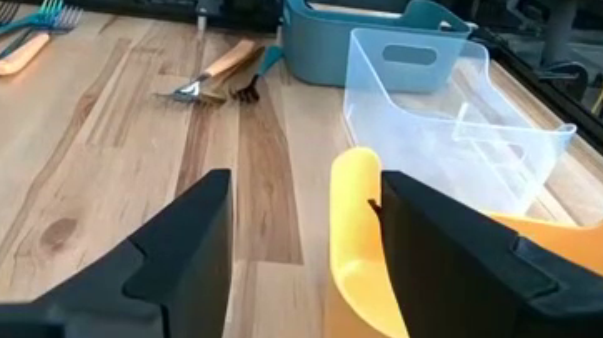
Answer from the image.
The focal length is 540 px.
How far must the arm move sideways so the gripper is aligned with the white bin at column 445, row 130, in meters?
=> Right 0.116 m
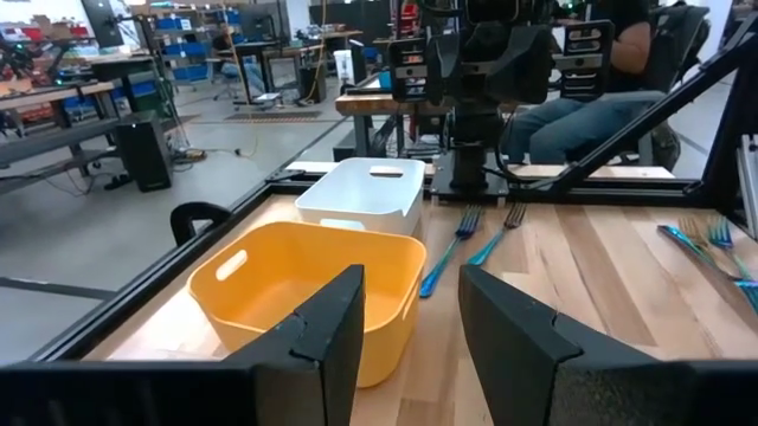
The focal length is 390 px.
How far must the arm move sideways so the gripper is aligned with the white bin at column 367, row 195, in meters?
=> Left 0.030 m
